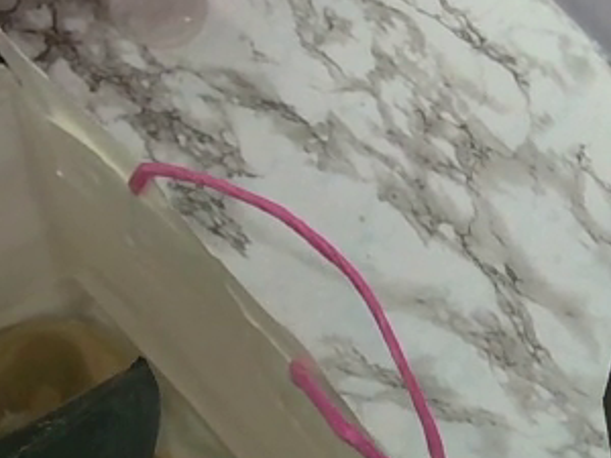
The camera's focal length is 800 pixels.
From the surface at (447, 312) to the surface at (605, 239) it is 13.6 cm.
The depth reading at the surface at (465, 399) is 50.0 cm.
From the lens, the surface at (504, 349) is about 51.6 cm away.
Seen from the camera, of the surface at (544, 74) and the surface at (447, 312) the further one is the surface at (544, 74).
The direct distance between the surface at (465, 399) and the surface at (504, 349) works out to 4.5 cm.
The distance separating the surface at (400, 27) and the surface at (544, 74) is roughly 11.7 cm.
